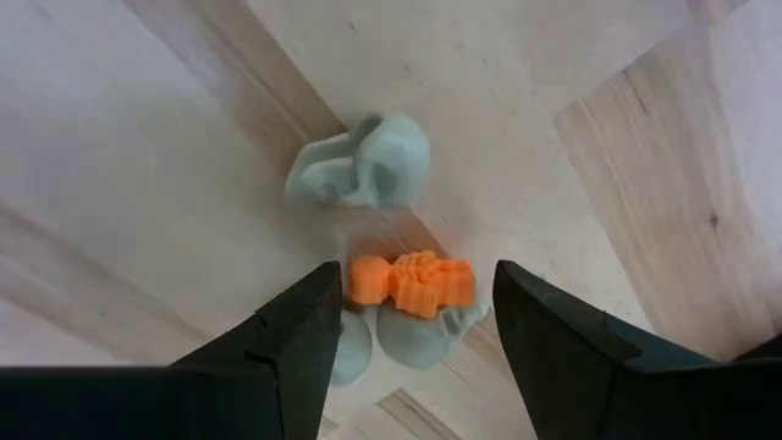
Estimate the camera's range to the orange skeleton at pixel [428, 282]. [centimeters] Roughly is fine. About 11 centimetres.
